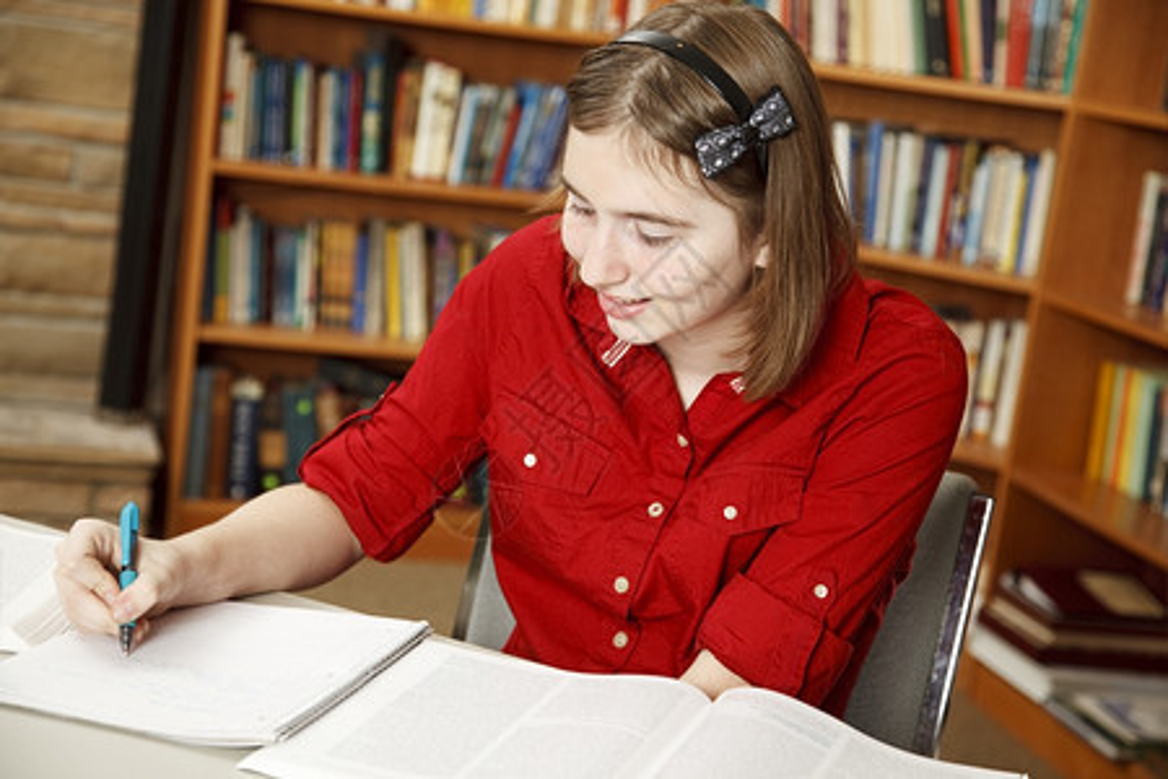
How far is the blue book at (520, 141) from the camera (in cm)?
350.8
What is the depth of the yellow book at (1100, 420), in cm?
327.9
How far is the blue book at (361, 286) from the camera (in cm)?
355.9
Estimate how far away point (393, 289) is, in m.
3.570
